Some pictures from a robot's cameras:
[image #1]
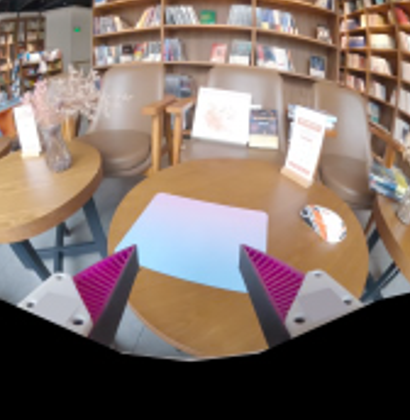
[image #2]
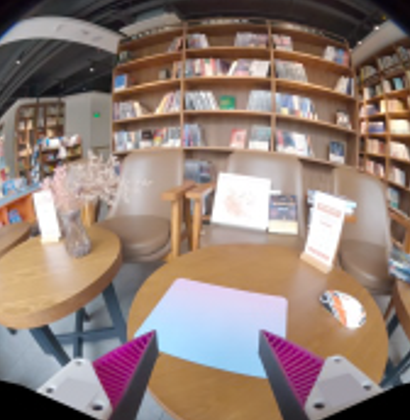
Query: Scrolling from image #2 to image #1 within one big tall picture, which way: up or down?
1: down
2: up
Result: 1
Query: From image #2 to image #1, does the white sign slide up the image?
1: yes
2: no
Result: 1
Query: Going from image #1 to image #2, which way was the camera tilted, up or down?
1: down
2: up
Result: 2
